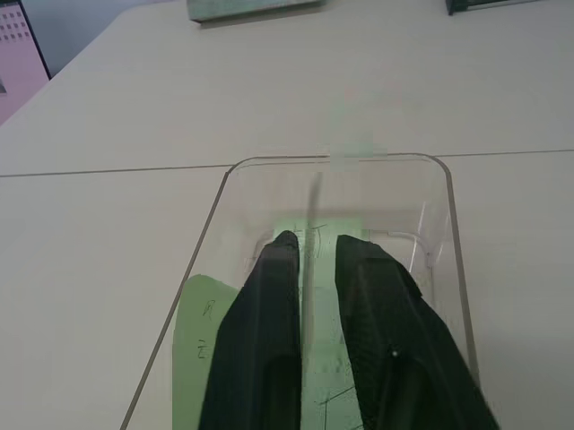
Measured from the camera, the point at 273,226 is 0.216 metres away.
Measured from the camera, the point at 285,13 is 0.449 metres away.
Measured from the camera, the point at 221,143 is 0.288 metres away.
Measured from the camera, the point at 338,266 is 0.086 metres away.
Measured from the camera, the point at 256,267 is 0.077 metres away.
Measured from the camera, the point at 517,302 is 0.159 metres away.
